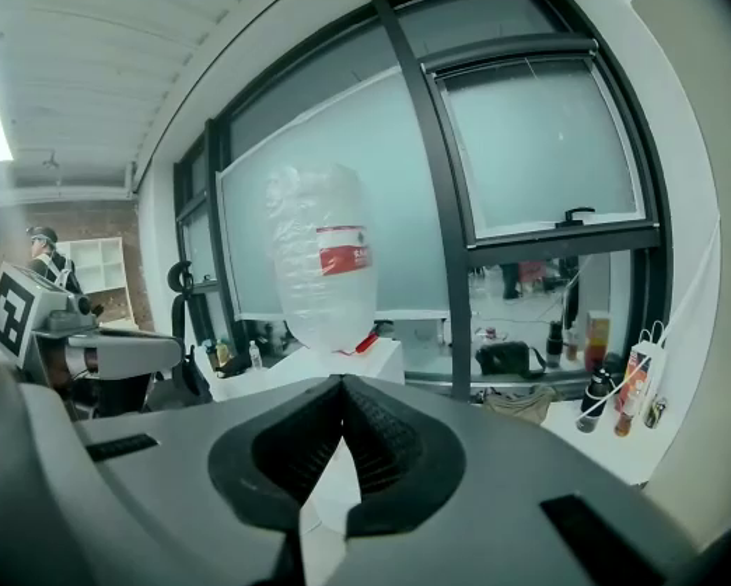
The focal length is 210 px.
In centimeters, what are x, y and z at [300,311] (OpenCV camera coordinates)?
(-14.5, 4.4, 46.0)

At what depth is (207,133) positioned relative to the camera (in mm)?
1240

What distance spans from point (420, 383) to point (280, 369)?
0.787 metres

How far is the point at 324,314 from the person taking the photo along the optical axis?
17.88 inches

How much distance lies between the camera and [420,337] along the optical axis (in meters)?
1.064

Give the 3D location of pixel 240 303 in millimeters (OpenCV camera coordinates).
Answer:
(-1026, 103, 1565)

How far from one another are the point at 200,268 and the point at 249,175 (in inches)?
44.68

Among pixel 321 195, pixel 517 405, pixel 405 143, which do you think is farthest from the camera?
pixel 405 143

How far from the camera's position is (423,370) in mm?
1105

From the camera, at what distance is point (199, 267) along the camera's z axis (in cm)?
174.3

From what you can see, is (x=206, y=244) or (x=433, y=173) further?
(x=206, y=244)

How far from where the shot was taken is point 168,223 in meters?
1.676

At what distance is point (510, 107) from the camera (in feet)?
1.967

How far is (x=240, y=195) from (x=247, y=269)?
0.574 meters

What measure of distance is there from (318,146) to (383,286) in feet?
2.758

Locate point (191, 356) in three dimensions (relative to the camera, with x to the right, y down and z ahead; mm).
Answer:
(-970, 386, 954)

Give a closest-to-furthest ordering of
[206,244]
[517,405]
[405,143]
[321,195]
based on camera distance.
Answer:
1. [321,195]
2. [517,405]
3. [405,143]
4. [206,244]

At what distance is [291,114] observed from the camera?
1.050 meters

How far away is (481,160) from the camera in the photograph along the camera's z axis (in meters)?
0.716

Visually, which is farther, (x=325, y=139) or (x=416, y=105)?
(x=325, y=139)

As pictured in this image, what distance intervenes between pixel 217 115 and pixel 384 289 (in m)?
2.056

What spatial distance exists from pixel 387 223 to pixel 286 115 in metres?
1.070

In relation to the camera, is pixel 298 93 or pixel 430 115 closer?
pixel 430 115
